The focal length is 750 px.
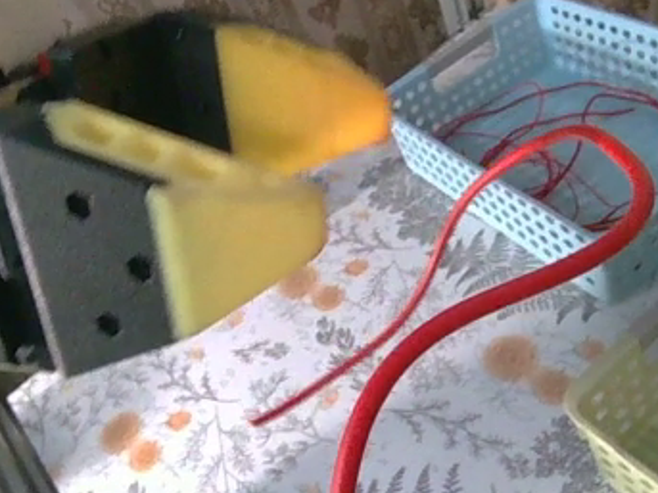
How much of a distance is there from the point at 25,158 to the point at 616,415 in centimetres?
40.0

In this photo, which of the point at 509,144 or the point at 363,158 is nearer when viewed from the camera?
the point at 509,144

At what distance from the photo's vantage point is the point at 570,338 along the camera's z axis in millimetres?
546

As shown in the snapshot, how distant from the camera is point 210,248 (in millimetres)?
153

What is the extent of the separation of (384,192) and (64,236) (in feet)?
1.934

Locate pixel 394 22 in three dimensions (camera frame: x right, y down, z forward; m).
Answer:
(0.080, -0.275, 0.921)

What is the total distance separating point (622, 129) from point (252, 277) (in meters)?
0.595

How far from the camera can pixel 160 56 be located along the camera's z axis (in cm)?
24.3

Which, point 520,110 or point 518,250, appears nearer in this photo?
point 518,250

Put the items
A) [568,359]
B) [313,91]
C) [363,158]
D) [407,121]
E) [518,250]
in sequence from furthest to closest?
[363,158] > [407,121] > [518,250] > [568,359] > [313,91]

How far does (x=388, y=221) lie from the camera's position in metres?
0.702

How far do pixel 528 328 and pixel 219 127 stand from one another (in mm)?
377

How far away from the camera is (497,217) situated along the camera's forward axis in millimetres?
621

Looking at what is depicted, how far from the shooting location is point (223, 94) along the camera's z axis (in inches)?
9.78

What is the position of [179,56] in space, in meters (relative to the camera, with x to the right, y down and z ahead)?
(-0.049, -0.062, 0.247)

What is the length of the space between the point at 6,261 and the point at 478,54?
2.066 feet

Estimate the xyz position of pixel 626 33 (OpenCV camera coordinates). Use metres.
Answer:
(0.261, -0.187, 0.657)

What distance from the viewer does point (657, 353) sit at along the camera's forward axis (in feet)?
1.633

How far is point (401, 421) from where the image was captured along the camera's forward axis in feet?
1.792

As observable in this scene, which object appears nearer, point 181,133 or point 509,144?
point 181,133

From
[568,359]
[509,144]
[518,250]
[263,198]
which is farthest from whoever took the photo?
[509,144]

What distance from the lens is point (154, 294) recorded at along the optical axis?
156 mm

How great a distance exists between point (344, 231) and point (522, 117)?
20.7cm
